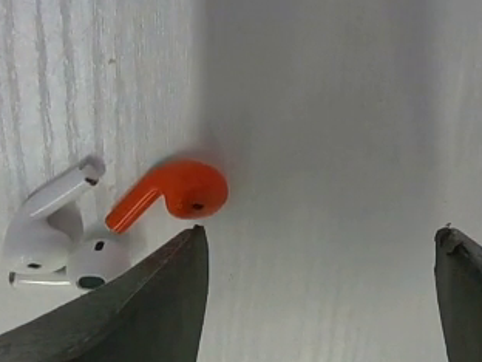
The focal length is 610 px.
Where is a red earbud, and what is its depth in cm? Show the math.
Pixel: (193, 189)
Edge pixels: (119, 202), (225, 182)
Size in the image = √((225 − 119)² + (202 − 182)²) = 108 px
True size ≈ 2.8 cm
Depth = focal length × true size ÷ size in the image = 610 × 2.8 ÷ 108 = 15.8 cm
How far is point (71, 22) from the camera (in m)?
0.136
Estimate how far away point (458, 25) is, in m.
0.147
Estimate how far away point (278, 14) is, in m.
0.141
